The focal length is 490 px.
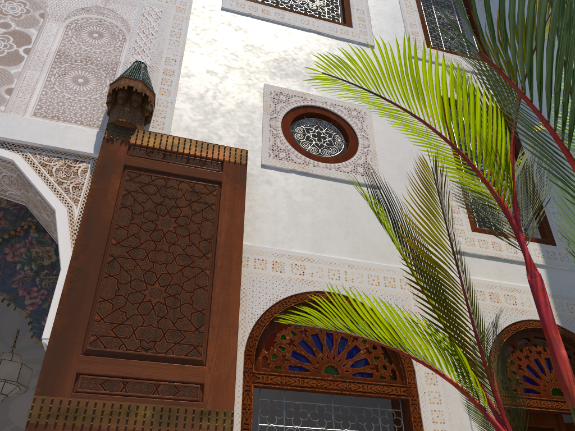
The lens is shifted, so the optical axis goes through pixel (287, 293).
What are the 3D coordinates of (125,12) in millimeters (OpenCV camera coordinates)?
(-805, -1394, 2443)

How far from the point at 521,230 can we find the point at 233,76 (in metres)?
1.64

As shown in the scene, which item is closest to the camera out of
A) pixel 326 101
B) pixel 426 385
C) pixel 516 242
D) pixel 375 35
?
pixel 426 385

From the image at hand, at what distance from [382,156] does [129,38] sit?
4.40ft

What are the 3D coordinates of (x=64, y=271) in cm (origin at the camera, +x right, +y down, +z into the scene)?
(-76, -7, 167)

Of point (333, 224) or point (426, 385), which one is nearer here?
point (426, 385)

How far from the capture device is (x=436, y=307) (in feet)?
3.72

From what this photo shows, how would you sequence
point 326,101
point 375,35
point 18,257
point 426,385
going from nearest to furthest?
point 426,385, point 18,257, point 326,101, point 375,35

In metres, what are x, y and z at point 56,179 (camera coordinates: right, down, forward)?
(-0.87, -0.43, 1.85)

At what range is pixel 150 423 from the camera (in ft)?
4.71

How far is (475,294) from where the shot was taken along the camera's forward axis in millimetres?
2101

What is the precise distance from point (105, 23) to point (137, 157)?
935mm

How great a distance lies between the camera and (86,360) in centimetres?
148

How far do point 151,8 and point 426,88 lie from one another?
1.70 m

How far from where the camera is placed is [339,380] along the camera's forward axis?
1.74m

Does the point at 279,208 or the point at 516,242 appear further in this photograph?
the point at 516,242

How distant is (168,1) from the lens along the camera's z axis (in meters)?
2.58

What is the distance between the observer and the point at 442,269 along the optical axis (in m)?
1.14

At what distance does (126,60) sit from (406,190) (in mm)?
1435

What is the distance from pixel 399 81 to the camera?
1553mm

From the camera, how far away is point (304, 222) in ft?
6.78

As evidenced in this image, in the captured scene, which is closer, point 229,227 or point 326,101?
point 229,227

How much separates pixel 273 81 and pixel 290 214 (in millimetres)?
850
